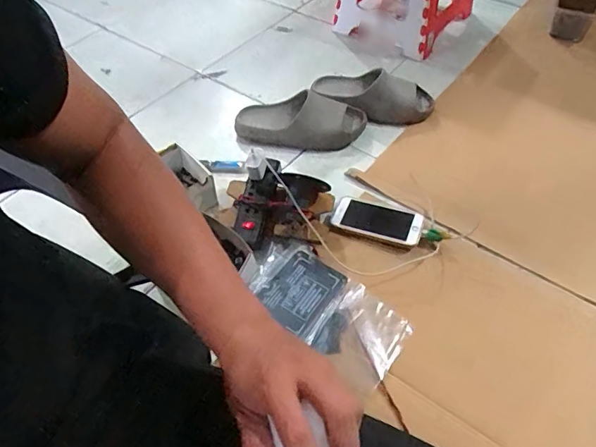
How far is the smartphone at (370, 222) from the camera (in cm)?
82.9
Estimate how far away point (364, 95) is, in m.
0.981
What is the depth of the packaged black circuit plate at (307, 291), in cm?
73.4
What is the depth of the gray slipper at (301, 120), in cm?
96.8
